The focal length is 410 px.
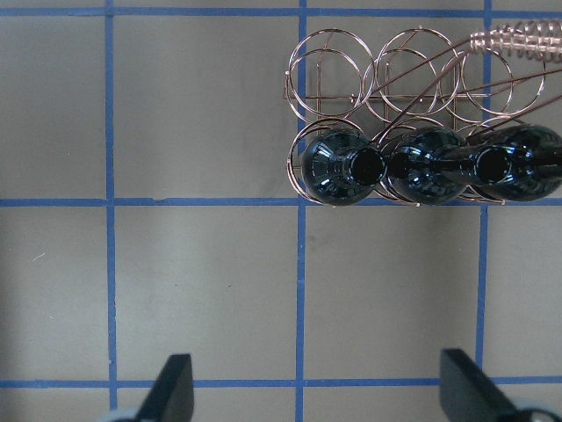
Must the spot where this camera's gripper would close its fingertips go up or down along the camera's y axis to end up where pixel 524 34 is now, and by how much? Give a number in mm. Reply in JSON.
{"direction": "up", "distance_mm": 146}

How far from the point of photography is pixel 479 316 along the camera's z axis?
0.538 metres

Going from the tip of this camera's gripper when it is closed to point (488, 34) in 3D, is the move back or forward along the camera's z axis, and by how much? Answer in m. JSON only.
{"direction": "forward", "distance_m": 0.045}

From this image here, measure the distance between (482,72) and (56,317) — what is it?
63.6cm

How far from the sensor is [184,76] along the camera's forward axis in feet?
1.681

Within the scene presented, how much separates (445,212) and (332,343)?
0.745 feet

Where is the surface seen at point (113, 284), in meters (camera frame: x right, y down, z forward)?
(-0.224, 0.099, 0.525)

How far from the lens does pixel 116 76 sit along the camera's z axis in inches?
20.09

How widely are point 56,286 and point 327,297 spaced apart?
1.153 feet

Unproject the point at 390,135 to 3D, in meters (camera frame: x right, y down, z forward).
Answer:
(0.133, -0.093, 0.520)

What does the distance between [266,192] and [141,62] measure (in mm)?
226

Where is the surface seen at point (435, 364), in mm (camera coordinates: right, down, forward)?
(200, 208, 541)

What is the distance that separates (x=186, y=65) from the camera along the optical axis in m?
0.511

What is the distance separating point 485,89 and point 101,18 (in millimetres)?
495

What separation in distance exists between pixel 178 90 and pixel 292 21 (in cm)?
16.8

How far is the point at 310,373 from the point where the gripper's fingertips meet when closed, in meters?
0.410

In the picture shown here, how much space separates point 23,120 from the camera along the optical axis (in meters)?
0.511

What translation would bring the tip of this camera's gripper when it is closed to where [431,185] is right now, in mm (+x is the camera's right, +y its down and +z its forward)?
(115, -79, 191)

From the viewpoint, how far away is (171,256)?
1.721 ft

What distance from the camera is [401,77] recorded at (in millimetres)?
518

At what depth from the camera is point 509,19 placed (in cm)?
51.9

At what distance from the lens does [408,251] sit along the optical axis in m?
0.531
